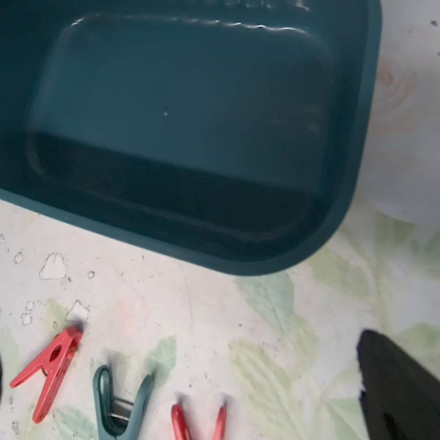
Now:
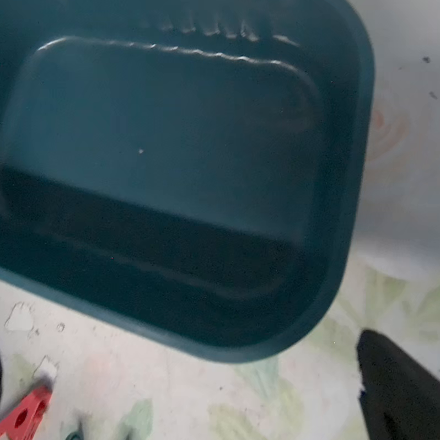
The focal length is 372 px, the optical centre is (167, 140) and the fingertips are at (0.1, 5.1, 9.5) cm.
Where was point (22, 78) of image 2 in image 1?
[57, 51]
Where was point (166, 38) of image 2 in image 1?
[189, 10]
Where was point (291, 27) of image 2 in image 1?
out of view
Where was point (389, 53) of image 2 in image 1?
[398, 18]
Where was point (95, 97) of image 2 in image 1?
[123, 67]
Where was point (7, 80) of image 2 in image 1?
[43, 53]
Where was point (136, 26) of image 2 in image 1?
out of view
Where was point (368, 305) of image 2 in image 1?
[378, 246]
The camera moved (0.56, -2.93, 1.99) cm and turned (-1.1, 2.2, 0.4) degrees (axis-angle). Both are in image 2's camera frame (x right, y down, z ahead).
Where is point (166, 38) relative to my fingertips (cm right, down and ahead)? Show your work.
Match in image 1: (189, 10)
Lens distortion: small, but non-square pixels can throw off triangulation
Depth ≈ 25.5 cm
Right of the camera ≈ 0.0 cm
Down from the camera ≈ -6.5 cm
Offset = (right, down, depth) − fingertips = (0.0, -6.5, 25.5) − (0.1, 5.1, 9.5) = (-0.1, -11.6, 16.0) cm
Between the fingers? no
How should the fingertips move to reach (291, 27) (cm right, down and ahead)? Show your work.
Match in image 1: out of view, so can't triangulate
Depth ≈ 21.3 cm
Right of the camera ≈ 7.1 cm
Down from the camera ≈ -6.0 cm
Offset = (right, down, depth) − fingertips = (7.1, -6.0, 21.3) − (0.1, 5.1, 9.5) = (7.0, -11.1, 11.8) cm
Between the fingers? no
